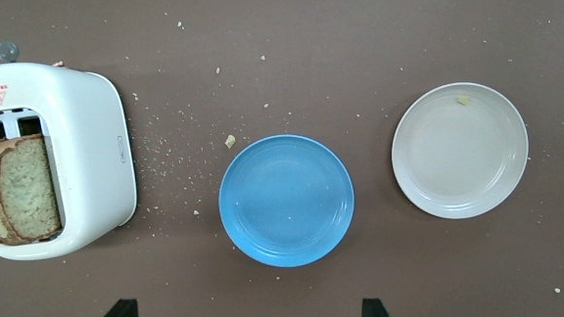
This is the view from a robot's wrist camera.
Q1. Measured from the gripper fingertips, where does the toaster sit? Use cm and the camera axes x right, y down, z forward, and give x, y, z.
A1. [-27.7, -13.1, 24.0]

